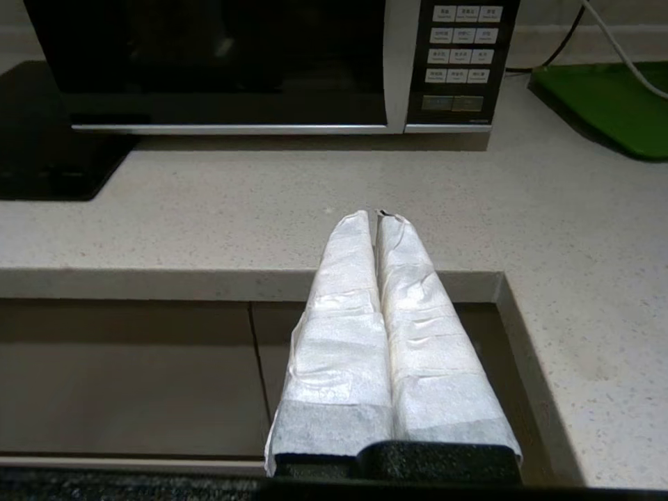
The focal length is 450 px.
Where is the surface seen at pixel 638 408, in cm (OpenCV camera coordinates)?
(18.7, 9.7, 27.3)

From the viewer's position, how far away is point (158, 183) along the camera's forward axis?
1.605 feet

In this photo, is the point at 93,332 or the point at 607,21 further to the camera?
the point at 607,21

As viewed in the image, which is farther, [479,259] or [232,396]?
[232,396]

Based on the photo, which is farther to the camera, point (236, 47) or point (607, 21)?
point (607, 21)

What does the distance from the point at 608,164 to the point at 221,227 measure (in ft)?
1.394

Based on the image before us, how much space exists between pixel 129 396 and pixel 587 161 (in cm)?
59.5

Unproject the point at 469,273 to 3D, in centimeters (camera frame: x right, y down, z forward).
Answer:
(11.1, 1.9, 36.9)

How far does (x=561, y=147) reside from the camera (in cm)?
52.1

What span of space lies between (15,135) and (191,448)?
471mm

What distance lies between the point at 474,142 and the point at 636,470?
385 mm

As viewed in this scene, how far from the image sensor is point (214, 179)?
1.615 feet

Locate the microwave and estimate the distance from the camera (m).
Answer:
(271, 62), 0.460 m

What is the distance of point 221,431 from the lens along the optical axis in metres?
0.576

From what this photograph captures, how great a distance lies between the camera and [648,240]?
15.53 inches

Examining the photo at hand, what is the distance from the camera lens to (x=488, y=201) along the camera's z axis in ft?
1.434

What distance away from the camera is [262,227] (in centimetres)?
42.0

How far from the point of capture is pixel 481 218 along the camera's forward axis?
418 mm
